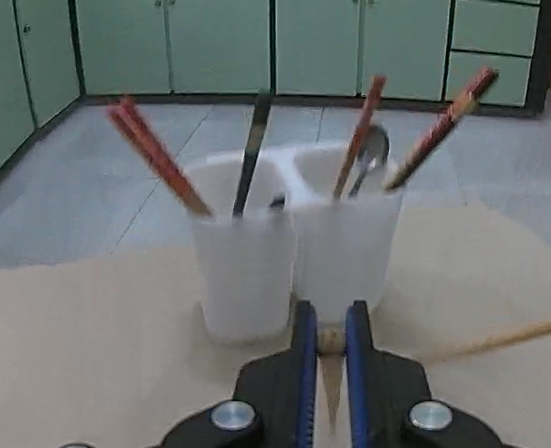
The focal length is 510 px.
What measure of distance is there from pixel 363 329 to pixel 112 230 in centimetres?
138.3

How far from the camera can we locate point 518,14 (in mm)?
1775

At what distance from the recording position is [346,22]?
1933 mm

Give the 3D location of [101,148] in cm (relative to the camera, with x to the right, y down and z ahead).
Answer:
(-67.5, -27.9, 188.2)

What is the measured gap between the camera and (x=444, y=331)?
37.6cm

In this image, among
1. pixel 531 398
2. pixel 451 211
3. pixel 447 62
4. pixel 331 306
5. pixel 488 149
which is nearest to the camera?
pixel 531 398

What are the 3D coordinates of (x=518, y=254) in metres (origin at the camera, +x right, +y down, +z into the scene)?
(0.230, 0.032, 0.450)

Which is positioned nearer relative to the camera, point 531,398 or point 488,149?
point 531,398

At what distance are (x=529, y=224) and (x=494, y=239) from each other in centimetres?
103.5

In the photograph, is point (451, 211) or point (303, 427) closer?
point (303, 427)

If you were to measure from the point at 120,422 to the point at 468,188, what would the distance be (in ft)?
4.74

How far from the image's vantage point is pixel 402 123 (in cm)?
197.5

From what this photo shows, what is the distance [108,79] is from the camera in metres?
2.24

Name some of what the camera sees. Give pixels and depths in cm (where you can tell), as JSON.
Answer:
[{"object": "beige table", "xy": [126, 382], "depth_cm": 34.6}, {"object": "metal spoon", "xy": [373, 157]}, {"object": "dark-handled utensil", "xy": [253, 157]}]

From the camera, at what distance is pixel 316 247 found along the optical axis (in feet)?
1.12

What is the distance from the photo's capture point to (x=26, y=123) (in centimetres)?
182.3

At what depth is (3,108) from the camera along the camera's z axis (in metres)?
1.65

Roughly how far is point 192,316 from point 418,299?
18.4cm
